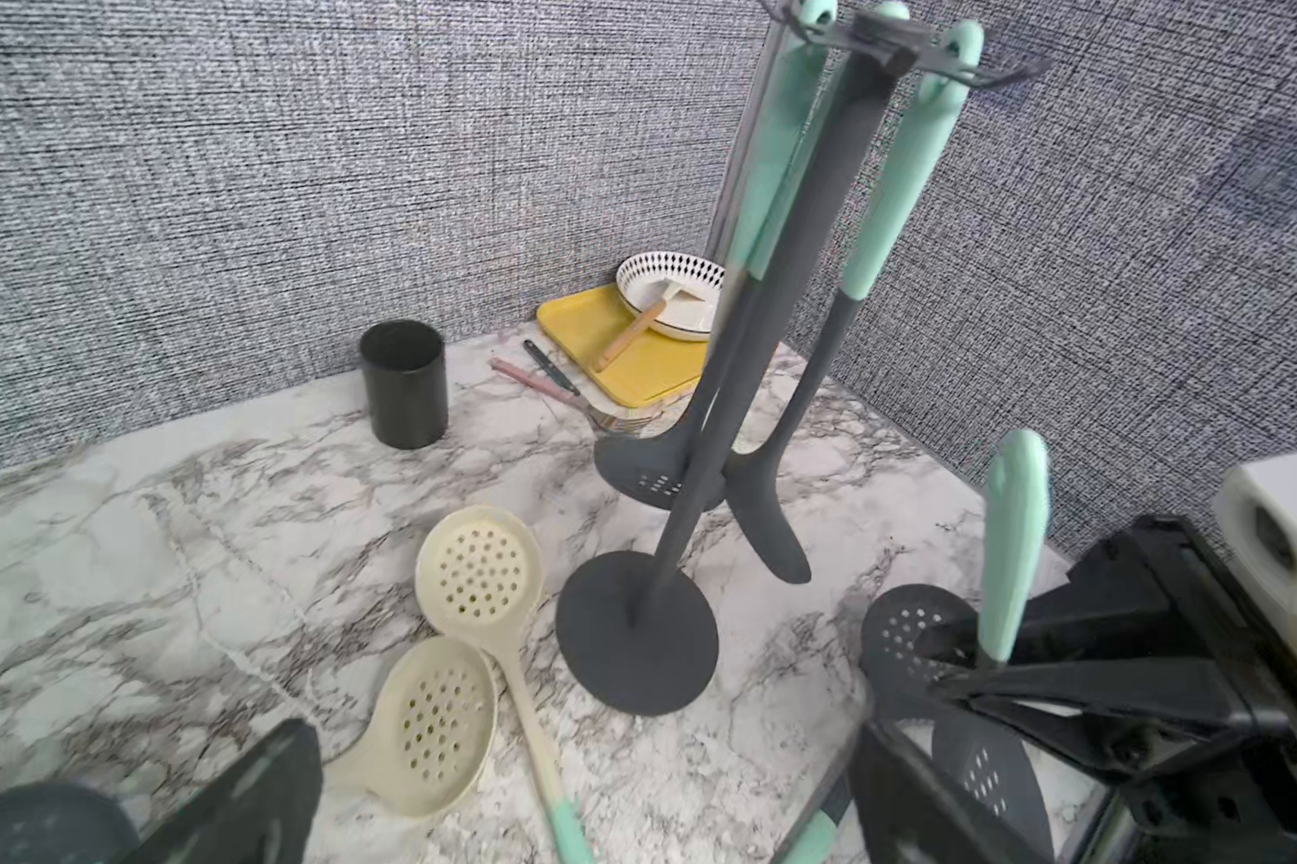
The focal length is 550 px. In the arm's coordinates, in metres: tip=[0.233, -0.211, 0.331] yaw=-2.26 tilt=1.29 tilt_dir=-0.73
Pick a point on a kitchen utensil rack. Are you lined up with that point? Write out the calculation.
Kitchen utensil rack: pixel (732, 410)
Where the gripper would land if lowered vertically: below the picture
Offset right in the picture ≈ 0.100 m
Offset up in the picture ≈ 0.193 m
Picture right, in the arm's axes = (cos(yaw), sin(yaw)) = (cos(-2.26), sin(-2.26)) = (-0.636, -0.772)
Picture up, in the arm's axes = (-sin(yaw), cos(yaw)) = (0.772, -0.636)
Move = offset right × picture right + offset up × picture up = 0.100 × (-0.636, -0.772) + 0.193 × (0.772, -0.636) = (0.085, -0.200) m
Target = tip + move = (0.233, -0.211) + (0.085, -0.200) = (0.318, -0.411) m
Length of the move = √(0.085² + (-0.200)²) = 0.217 m
Lined up (within 0.02 m)? 0.217 ≥ 0.02, so no
